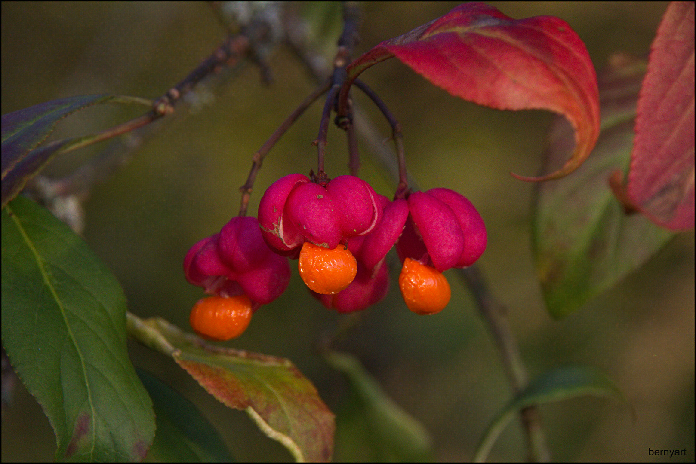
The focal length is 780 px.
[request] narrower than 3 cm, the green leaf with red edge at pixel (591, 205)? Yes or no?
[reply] Yes.
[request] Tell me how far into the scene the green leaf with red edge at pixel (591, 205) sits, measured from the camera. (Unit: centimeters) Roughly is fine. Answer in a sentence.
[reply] The camera is separated from the green leaf with red edge at pixel (591, 205) by 10 cm.
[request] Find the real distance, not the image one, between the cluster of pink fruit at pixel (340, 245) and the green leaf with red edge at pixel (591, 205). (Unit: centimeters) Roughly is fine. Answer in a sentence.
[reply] The 3D distance between the cluster of pink fruit at pixel (340, 245) and the green leaf with red edge at pixel (591, 205) comes to 5 cm.
